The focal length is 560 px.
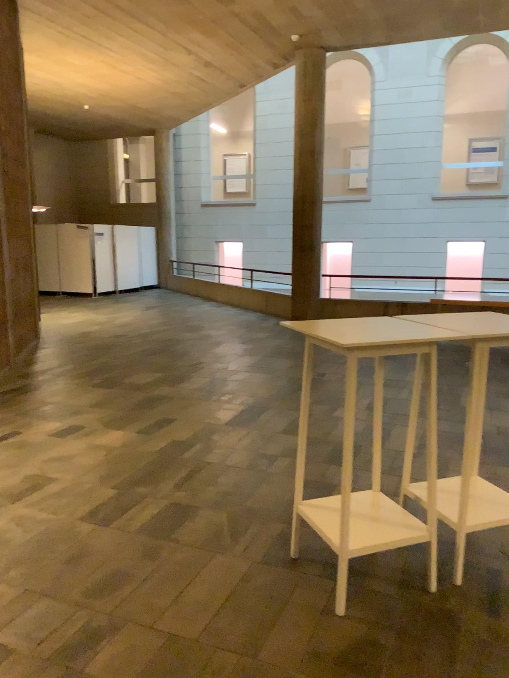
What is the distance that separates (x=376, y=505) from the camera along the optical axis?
8.83 ft

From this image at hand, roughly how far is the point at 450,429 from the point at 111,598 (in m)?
2.87

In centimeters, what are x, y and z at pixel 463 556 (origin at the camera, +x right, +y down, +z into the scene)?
(103, 108, 278)

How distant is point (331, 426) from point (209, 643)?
101 inches

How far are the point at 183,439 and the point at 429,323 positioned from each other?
2.48 m

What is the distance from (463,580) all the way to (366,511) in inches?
21.3

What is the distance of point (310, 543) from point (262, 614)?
0.53 m

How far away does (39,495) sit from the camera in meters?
3.43

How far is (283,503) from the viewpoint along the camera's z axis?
133 inches

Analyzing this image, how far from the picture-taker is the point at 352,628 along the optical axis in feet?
7.45

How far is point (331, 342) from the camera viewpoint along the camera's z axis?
2312 mm

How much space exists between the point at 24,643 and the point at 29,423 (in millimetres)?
2646

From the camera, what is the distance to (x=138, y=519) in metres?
3.14

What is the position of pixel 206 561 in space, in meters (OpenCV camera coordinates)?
(-0.24, 1.10, 2.74)

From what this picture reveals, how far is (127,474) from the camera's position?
3734 millimetres

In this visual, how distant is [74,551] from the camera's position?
2.82 meters

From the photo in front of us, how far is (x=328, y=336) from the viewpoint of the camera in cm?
234

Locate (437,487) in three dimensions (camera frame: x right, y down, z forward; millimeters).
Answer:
(863, 714, 2670)
